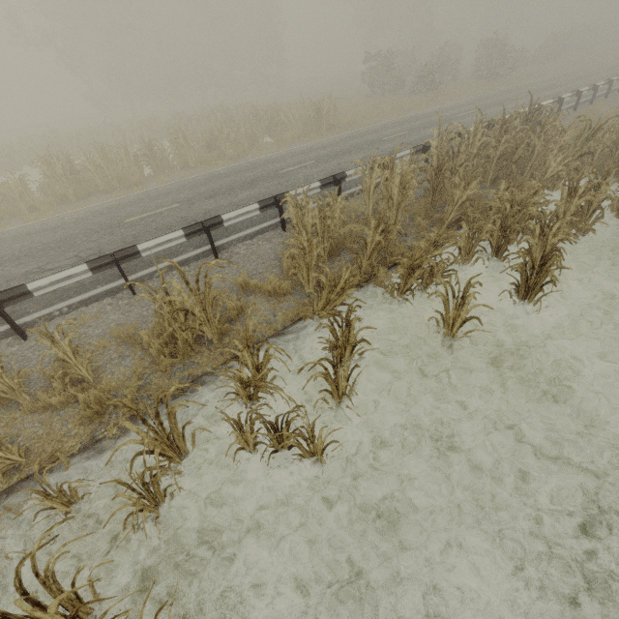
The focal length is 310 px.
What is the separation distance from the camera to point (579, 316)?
19.3 feet

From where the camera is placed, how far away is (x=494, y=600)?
10.1ft

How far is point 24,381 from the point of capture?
5098 mm

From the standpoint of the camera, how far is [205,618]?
10.6ft

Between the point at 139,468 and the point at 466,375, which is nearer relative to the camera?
the point at 139,468

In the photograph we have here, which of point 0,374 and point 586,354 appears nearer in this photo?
point 0,374

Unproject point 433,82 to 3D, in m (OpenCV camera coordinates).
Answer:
(9.92, -18.10, 24.70)

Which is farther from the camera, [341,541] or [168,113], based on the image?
[168,113]

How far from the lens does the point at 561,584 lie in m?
3.12

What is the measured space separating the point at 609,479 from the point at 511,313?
3.14 meters

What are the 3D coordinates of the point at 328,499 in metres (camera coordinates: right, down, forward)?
(0.24, 2.43, 3.96)

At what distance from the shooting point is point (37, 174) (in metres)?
22.3

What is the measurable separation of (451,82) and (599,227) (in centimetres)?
3021

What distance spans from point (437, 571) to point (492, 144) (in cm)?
972

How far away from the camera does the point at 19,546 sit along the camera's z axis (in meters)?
3.80

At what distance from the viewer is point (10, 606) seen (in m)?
3.48

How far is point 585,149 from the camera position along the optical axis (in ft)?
28.5

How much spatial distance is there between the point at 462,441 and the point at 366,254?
3.71m

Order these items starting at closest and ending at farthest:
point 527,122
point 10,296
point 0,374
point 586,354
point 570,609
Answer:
point 570,609 < point 0,374 < point 586,354 < point 10,296 < point 527,122

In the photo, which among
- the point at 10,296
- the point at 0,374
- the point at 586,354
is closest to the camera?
the point at 0,374

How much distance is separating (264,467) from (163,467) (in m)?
1.31
